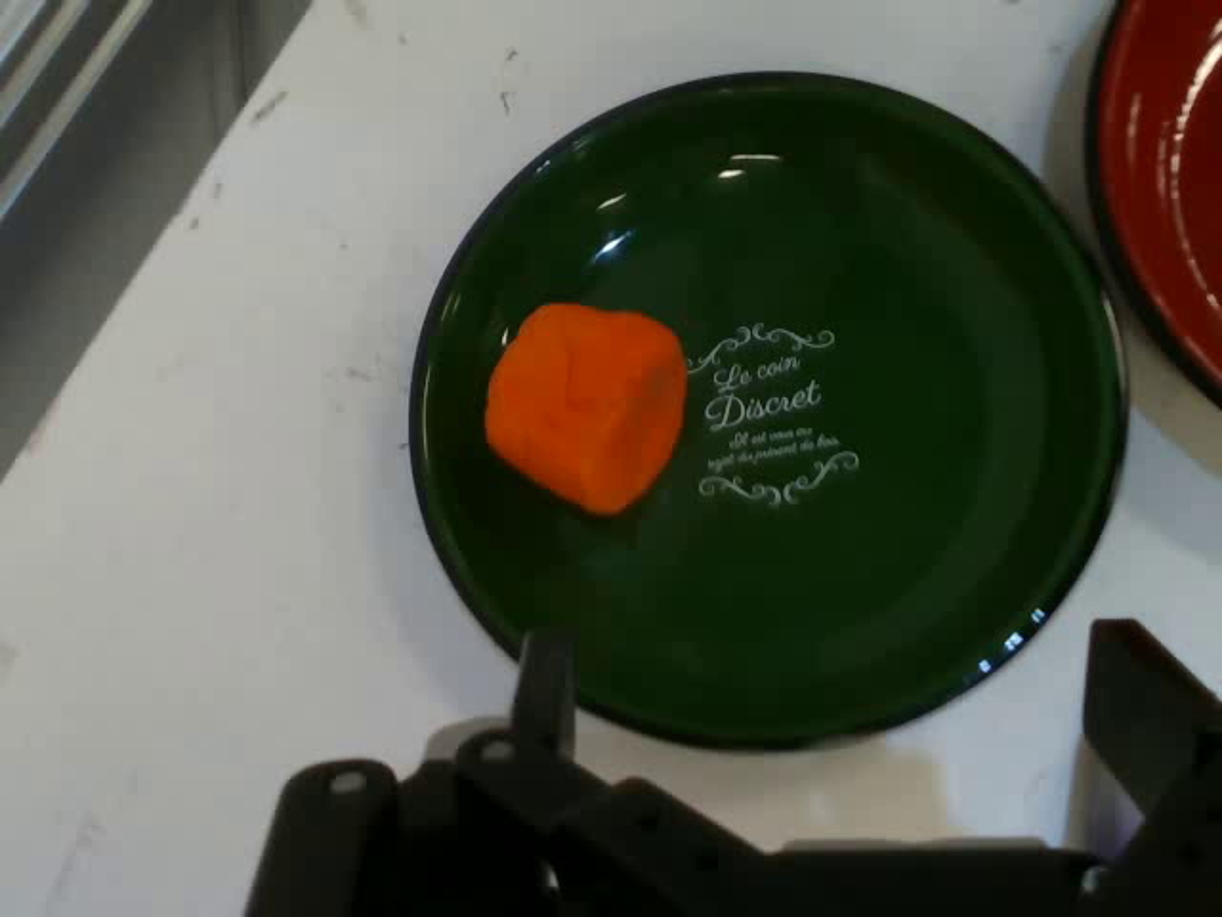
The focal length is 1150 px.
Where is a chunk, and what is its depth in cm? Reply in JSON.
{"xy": [587, 405], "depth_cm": 34.3}
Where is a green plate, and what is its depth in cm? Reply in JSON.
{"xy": [898, 575], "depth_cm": 36.2}
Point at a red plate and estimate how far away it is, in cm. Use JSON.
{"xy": [1165, 191], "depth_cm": 36.9}
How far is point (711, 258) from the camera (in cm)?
40.4
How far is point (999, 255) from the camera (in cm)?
37.5
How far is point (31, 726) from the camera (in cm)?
40.4
